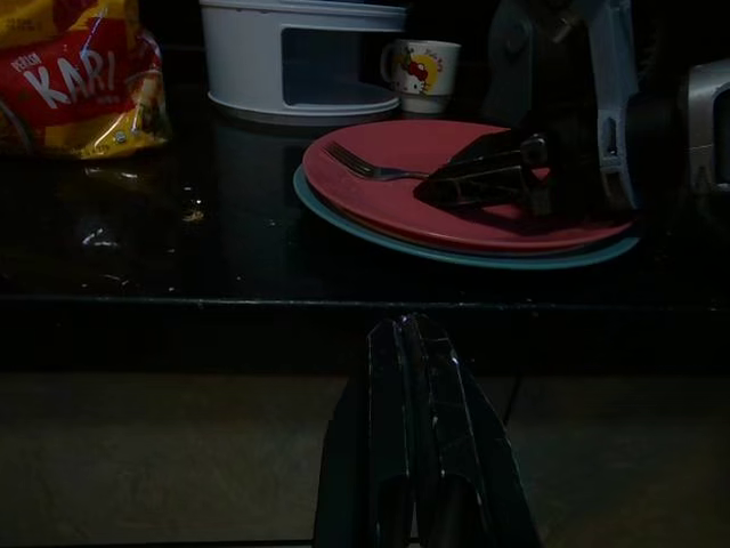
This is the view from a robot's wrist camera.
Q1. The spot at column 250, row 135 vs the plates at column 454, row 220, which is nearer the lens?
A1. The plates at column 454, row 220

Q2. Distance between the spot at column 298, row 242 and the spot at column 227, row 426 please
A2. Around 0.121m

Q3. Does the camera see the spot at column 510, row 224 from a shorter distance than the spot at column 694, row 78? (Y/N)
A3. N

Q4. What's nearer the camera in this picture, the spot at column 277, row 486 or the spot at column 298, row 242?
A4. The spot at column 298, row 242

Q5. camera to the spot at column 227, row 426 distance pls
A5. Around 0.280m

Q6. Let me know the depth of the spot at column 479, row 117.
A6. Around 0.502m

